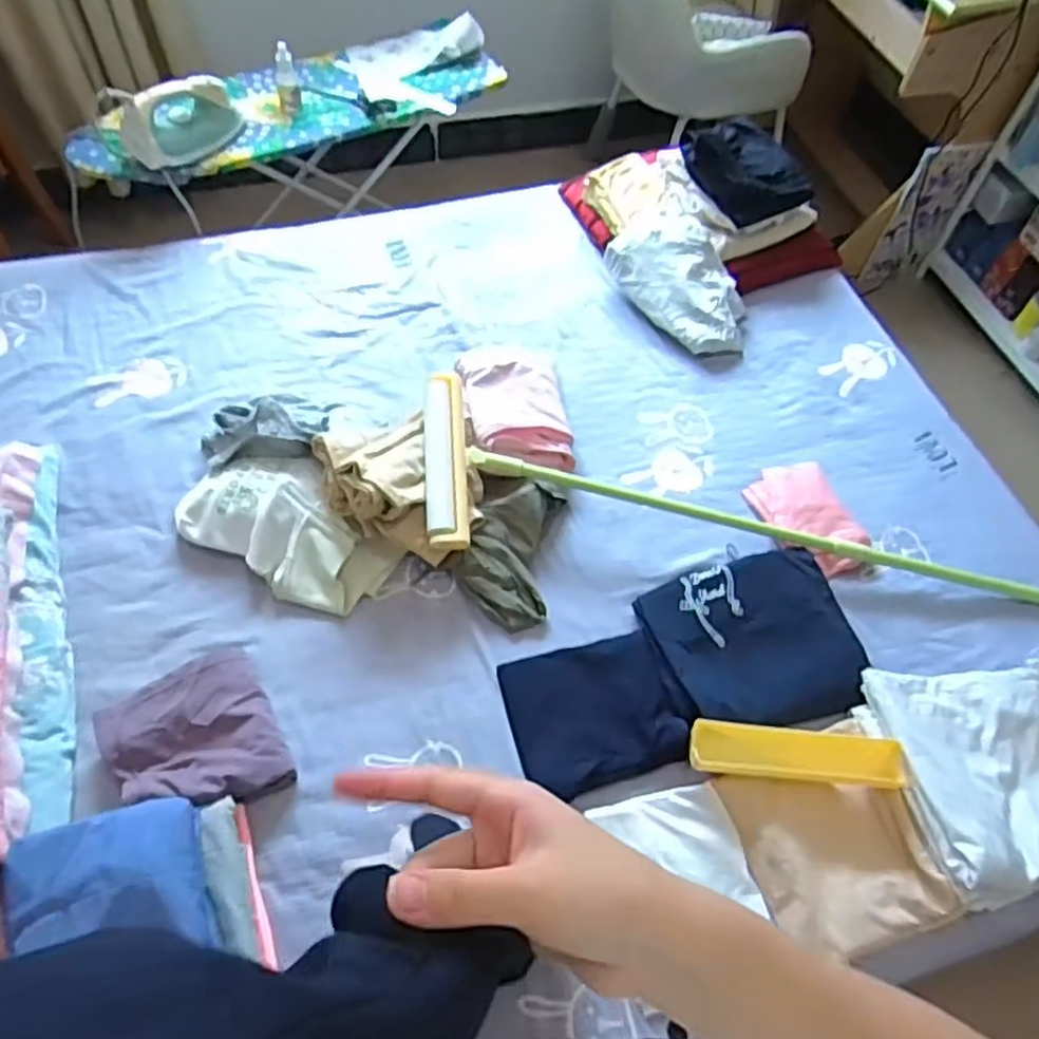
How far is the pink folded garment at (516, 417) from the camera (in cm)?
125.3
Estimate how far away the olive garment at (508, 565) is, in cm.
112.2
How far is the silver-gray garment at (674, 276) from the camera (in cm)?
139.0
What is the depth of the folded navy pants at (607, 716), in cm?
100.7
